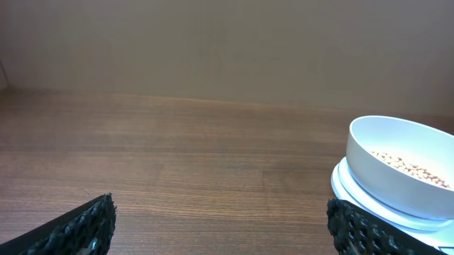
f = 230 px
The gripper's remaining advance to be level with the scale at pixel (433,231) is 0.12 metres.
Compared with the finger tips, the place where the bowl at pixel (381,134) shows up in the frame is higher.
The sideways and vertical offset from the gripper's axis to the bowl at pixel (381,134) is 0.25 metres to the right and 0.10 metres down.
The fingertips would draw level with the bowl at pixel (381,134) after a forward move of 0.26 metres.
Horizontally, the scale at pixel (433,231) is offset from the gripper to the right.
